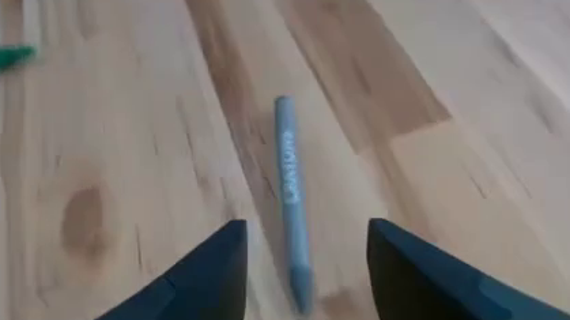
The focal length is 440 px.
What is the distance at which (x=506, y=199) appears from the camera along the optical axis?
0.162 meters

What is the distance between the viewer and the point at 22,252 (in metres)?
0.163

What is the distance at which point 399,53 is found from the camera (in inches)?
7.99

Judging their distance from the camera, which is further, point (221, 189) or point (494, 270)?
point (221, 189)

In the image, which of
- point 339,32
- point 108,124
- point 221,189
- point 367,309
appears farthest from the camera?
point 339,32

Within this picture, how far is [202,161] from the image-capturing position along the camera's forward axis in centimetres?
17.9

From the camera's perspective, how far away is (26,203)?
0.174 m

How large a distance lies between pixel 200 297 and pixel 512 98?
0.166m

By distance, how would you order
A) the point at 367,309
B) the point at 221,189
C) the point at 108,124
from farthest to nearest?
the point at 108,124, the point at 221,189, the point at 367,309

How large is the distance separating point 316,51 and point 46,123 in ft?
0.420

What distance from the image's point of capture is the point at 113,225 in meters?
0.167

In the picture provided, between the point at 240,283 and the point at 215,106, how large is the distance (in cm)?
11.7

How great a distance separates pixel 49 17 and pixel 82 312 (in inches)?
6.61

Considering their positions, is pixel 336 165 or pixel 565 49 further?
pixel 565 49

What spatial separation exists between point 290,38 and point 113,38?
0.299 feet

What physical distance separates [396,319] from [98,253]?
11.7cm

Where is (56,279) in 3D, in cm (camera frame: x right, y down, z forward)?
(-8.3, 4.3, 15.7)

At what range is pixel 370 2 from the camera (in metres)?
0.223

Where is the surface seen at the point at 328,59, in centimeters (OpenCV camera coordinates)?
(2.0, -4.6, 20.4)

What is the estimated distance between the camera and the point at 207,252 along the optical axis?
8.3 centimetres

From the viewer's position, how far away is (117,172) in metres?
0.179

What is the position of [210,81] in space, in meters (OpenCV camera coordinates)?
(-0.035, -0.036, 0.202)

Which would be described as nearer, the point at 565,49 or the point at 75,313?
the point at 75,313
